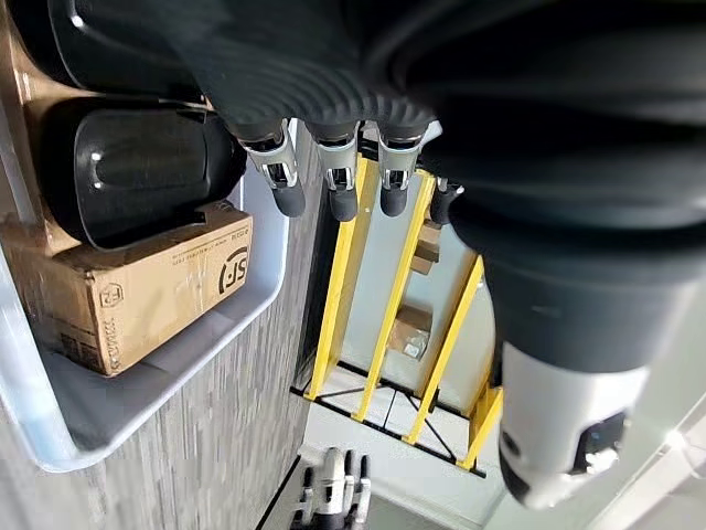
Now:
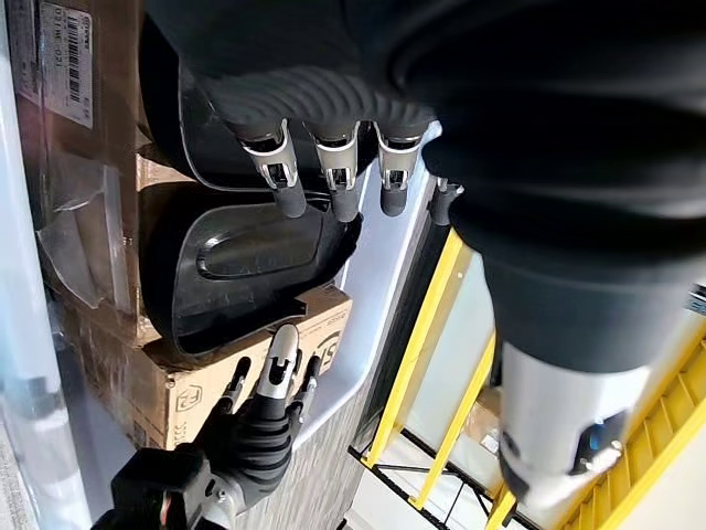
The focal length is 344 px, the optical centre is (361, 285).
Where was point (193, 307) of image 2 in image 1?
[96, 213]
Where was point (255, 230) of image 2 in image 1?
[140, 143]
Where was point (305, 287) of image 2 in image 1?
[201, 202]
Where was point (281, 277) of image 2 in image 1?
[177, 193]
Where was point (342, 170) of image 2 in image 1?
on the gripper
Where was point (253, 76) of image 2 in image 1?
on the gripper
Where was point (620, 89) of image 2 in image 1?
on the gripper
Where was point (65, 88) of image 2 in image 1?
out of view
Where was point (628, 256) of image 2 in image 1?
on the gripper
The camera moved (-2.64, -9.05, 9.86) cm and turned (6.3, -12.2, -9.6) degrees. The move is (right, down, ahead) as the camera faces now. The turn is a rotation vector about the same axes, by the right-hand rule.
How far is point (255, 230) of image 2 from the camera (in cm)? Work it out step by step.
Same point in image 1: (140, 143)
Lens distortion: small
Corrected for the turn = (140, 143) rotated by (-6.3, 12.2, 9.6) degrees = (258, 172)
Shift in y = 172 − 230 = -58 px
Pixels from centre = 172 − 285 = -113 px
Depth = (focal length × move down − pixels from centre × move ahead) / shift = (344 × (-9.05) − (-113) × 9.86) / (-58) = (-3113.2 − (-1114.18)) / (-58) = -1999.02 / (-58) = 34.5 cm
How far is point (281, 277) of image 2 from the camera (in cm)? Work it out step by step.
Same point in image 1: (177, 193)
Lens distortion: small
Corrected for the turn = (177, 193) rotated by (-6.3, 12.2, 9.6) degrees = (278, 218)
Shift in y = 218 − 277 = -59 px
Pixels from centre = 218 − 285 = -67 px
Depth = (focal length × move down − pixels from centre × move ahead) / shift = (344 × (-9.05) − (-67) × 9.86) / (-59) = (-3113.2 − (-660.62)) / (-59) = -2452.58 / (-59) = 41.6 cm
